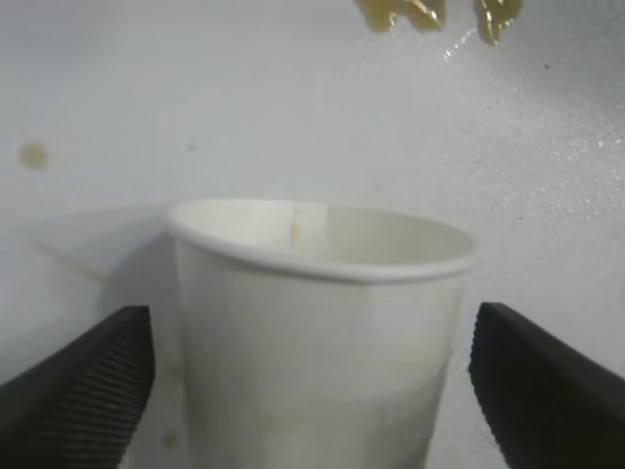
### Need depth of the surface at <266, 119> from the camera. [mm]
Around 143 mm.

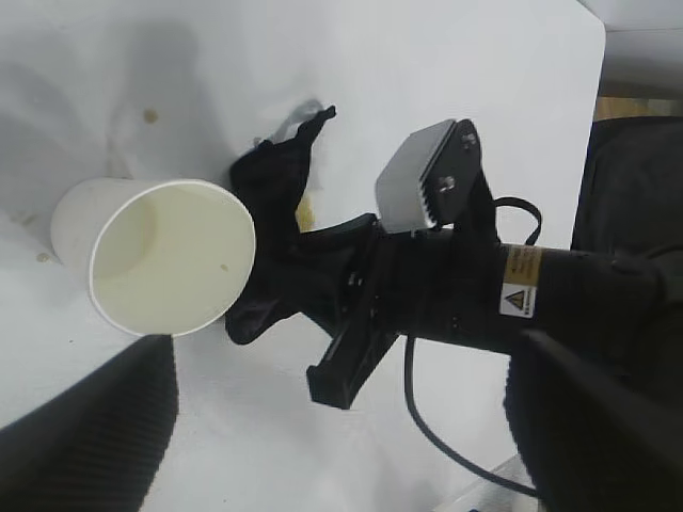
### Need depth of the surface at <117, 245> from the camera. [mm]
Around 279 mm.

